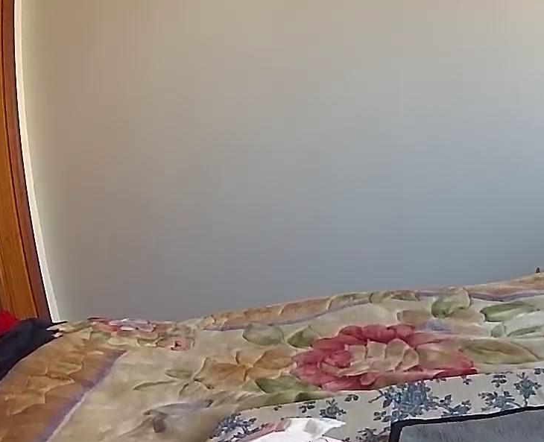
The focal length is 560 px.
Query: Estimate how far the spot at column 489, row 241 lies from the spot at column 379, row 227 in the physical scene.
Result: 0.37 m
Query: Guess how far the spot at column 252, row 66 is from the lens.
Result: 1.81 m
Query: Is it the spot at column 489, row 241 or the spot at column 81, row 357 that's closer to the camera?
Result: the spot at column 81, row 357
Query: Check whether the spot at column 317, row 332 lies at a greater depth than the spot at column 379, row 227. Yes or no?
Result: no
